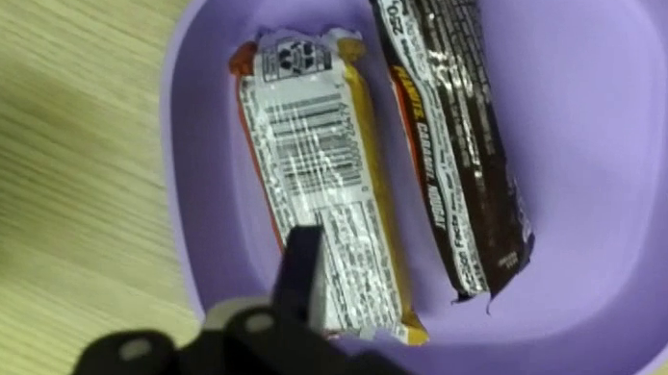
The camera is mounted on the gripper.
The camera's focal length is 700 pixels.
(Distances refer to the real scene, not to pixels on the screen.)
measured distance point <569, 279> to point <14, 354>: 9.4in
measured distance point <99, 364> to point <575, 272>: 8.3in
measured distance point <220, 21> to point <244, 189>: 2.7in
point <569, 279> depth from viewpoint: 10.8in
